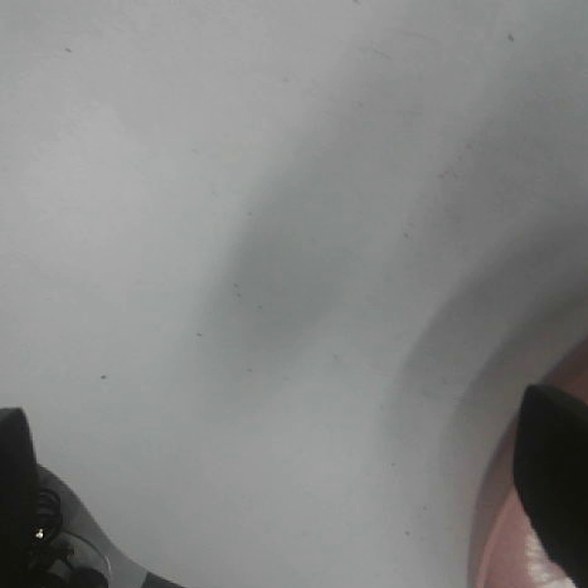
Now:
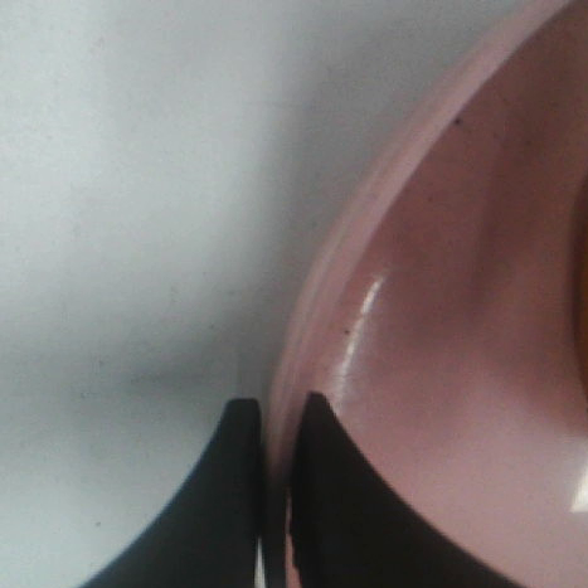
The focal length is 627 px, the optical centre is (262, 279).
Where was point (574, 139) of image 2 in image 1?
out of view
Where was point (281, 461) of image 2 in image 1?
on the gripper
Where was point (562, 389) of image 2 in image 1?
out of view
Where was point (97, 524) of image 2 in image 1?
[392, 471]
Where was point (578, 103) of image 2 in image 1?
out of view
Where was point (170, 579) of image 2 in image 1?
on the gripper
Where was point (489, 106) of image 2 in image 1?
out of view
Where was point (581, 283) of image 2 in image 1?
out of view
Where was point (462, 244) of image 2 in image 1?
out of view
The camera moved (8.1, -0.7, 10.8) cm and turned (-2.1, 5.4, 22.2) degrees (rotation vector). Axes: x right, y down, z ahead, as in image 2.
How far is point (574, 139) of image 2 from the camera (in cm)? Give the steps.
Same point in image 1: out of view, so can't triangulate
Depth by eye ≈ 11.5 cm
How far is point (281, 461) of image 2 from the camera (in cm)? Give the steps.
Same point in image 1: it moves with the camera, so can't triangulate
Depth by eye ≈ 10.8 cm
